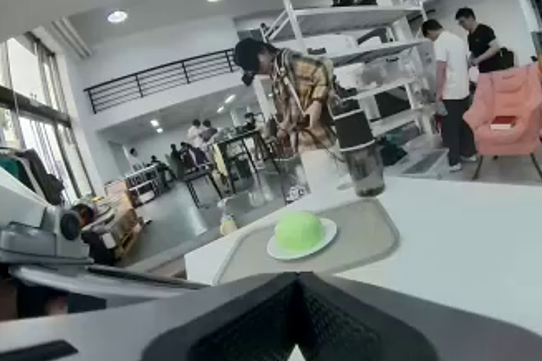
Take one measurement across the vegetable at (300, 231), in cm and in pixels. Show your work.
Physical span: about 9.2 cm
Endpoints: (275, 231), (322, 231)
Apparent span = 322 - 275 = 47 px
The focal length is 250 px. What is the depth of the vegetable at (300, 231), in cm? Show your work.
Depth = focal length * physical span / apparent span = 250 * 9.2 / 47 = 48.9 cm
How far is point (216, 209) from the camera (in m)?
2.988
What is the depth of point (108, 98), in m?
5.994
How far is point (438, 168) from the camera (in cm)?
207.0
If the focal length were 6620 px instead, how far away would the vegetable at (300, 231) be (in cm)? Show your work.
Depth = focal length * physical span / apparent span = 6620 * 9.2 / 47 = 1295.8 cm
